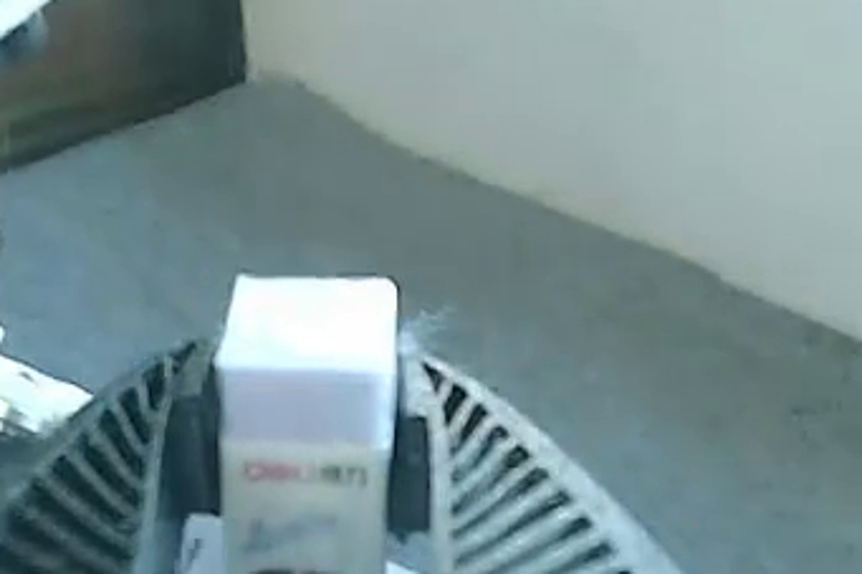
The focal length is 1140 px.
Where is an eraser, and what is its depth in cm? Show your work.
Location: (307, 421)
Endpoints: (221, 518), (385, 518)
Apparent size = 385 - 221 = 164 px
Actual size ≈ 1.8 cm
Depth = focal length · actual size / apparent size = 1140 · 1.8 / 164 = 12.5 cm
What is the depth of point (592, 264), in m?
0.603
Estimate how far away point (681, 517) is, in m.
0.442
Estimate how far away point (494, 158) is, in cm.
67.8
